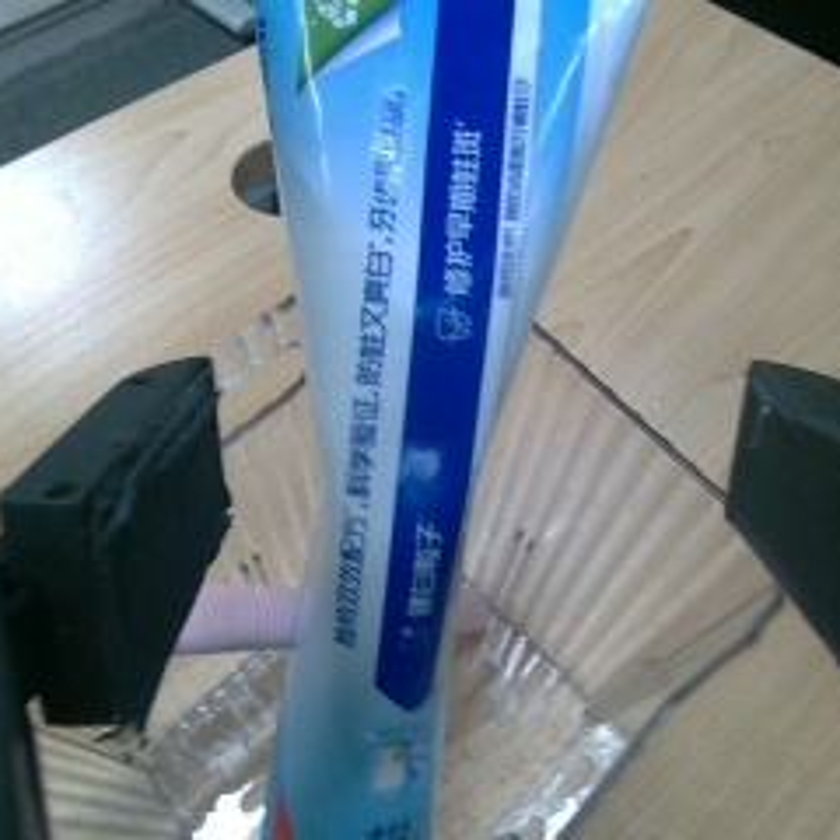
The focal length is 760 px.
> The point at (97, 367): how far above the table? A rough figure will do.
0 millimetres
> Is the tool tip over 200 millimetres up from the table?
No
